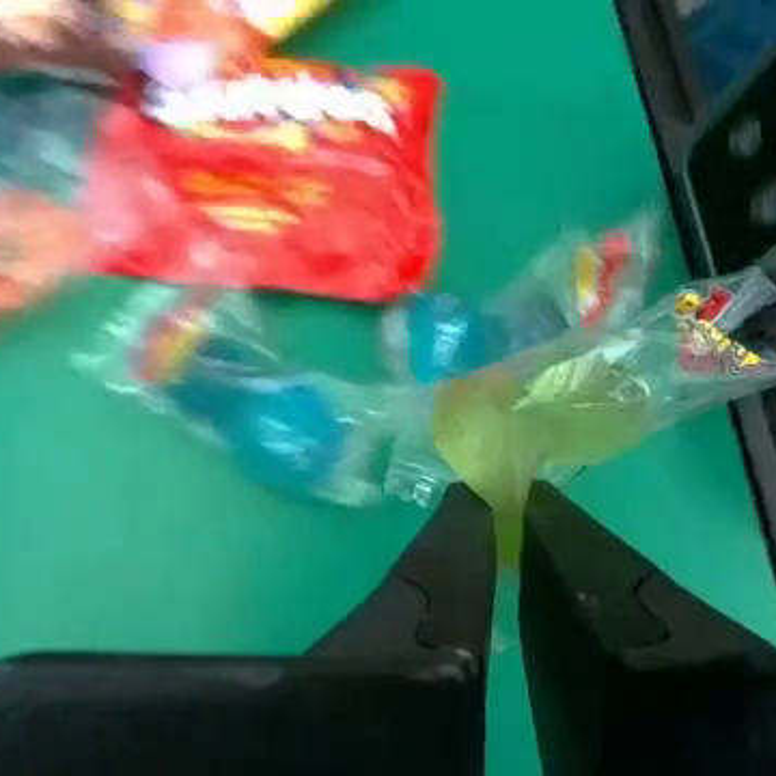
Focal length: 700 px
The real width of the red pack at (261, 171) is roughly 7.9 centimetres.
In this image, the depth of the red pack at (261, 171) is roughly 16.0 centimetres.
